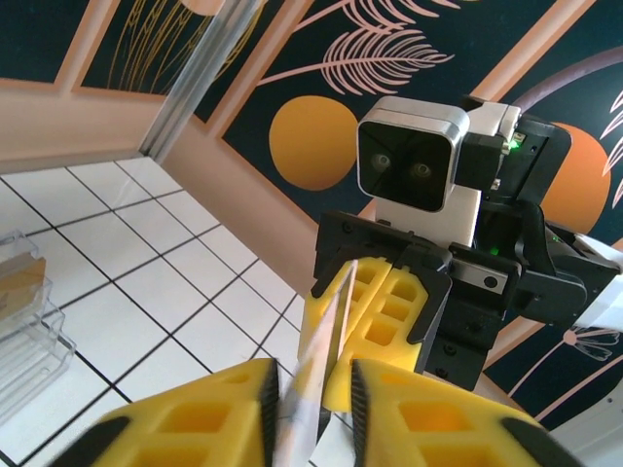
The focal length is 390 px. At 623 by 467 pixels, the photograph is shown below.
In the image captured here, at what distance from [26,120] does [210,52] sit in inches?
13.34

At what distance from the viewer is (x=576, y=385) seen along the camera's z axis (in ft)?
2.344

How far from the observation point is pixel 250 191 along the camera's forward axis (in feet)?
2.594

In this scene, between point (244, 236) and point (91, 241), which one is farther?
point (244, 236)

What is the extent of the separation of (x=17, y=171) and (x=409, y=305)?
0.564 meters

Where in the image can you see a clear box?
(28, 321)

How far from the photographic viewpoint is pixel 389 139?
163 mm

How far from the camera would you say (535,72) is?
0.601 metres

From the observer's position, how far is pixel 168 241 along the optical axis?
0.608 metres

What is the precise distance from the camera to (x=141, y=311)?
1.559 feet

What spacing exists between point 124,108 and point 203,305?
375mm

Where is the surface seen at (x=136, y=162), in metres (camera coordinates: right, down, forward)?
(-0.320, -0.135, 0.710)

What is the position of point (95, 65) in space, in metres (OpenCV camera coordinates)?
(-0.301, -0.240, 0.537)

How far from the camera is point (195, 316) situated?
0.529 metres

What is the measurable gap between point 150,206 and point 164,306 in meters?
0.211

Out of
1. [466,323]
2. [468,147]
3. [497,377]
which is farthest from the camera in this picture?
[497,377]

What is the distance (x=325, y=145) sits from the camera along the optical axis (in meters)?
0.726

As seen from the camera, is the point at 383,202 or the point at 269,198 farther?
the point at 269,198
